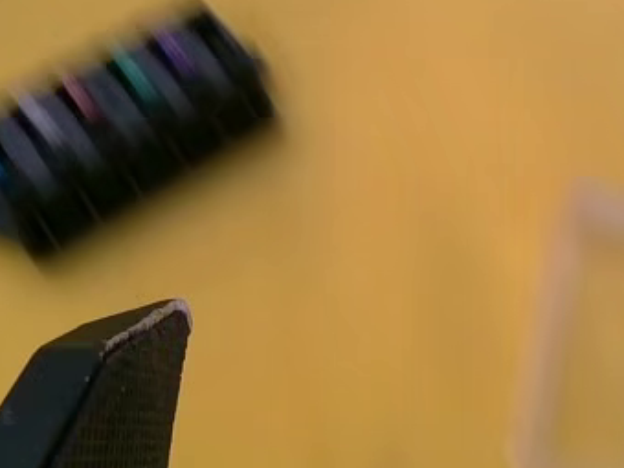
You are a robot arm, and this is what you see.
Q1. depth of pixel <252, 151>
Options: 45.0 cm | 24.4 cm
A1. 24.4 cm

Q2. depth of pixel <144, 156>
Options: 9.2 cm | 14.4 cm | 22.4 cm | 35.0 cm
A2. 22.4 cm

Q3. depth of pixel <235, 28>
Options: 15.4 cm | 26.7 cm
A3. 26.7 cm

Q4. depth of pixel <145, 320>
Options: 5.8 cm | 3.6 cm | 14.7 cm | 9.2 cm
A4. 9.2 cm

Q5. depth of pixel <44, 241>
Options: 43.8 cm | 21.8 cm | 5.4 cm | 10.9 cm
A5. 21.8 cm

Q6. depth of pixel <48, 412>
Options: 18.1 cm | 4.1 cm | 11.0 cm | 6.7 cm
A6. 6.7 cm

